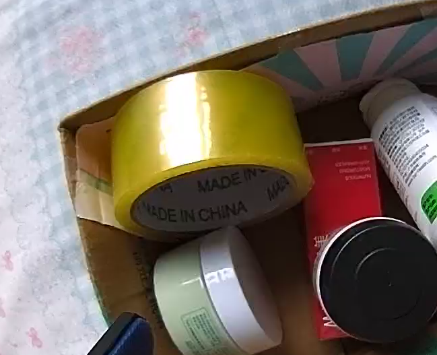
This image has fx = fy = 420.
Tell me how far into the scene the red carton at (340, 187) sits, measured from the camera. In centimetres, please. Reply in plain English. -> In camera coordinates, the red carton at (340, 187) has a depth of 20.7 cm.
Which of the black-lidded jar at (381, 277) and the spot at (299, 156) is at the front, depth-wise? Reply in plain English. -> Between the black-lidded jar at (381, 277) and the spot at (299, 156), the one more in the foreground is the black-lidded jar at (381, 277).
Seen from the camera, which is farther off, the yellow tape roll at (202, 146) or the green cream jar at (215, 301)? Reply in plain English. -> Comparing the yellow tape roll at (202, 146) with the green cream jar at (215, 301), the object at greater depth is the green cream jar.
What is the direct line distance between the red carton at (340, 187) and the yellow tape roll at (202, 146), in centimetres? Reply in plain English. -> The vector from the red carton at (340, 187) to the yellow tape roll at (202, 146) has a length of 8.6 cm.
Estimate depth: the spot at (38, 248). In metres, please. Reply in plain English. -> The spot at (38, 248) is at a depth of 0.287 m.
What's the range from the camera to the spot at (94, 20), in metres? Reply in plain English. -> The range from the camera to the spot at (94, 20) is 0.302 m.
